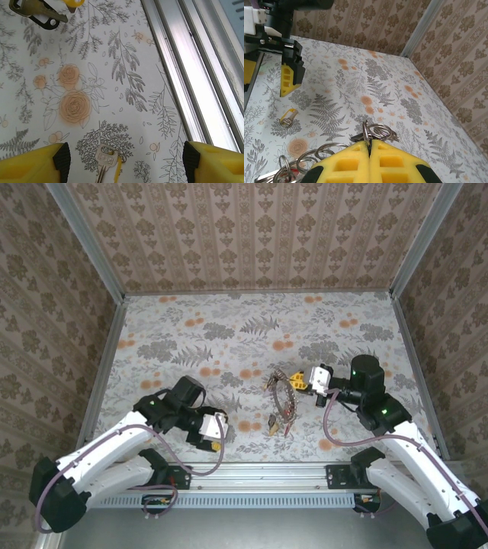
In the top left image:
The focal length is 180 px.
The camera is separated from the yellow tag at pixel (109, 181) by 192 millimetres.
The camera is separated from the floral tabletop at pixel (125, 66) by 217 millimetres.
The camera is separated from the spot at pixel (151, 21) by 226 millimetres.
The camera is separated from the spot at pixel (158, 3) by 230 millimetres.
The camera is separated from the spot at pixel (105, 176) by 194 millimetres.
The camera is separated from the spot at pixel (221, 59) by 203 millimetres.
